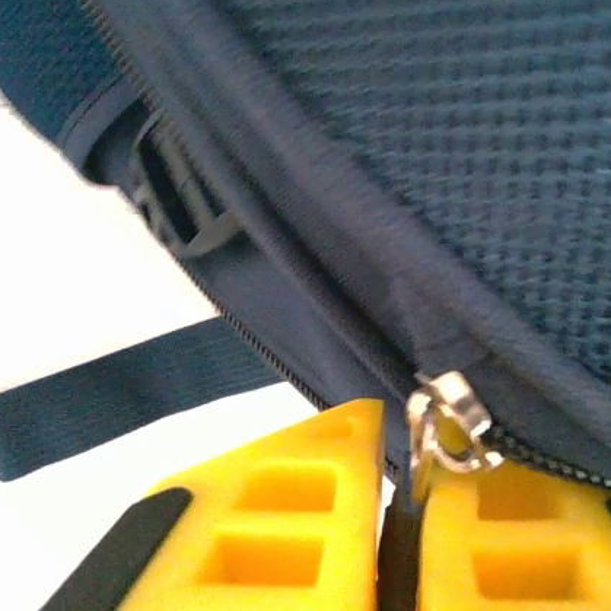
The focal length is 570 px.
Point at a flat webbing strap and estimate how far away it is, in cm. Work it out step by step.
Location: (102, 407)
Endpoints: (106, 355), (130, 432)
Span in pixels = sqrt((130 - 106)^2 + (432 - 355)^2) = 81 px
Actual span: about 2.4 cm
Depth = focal length * actual span / span in pixels = 570 * 2.4 / 81 = 16.9 cm
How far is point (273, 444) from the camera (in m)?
0.076
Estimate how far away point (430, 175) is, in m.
0.058
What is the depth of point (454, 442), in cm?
6.7
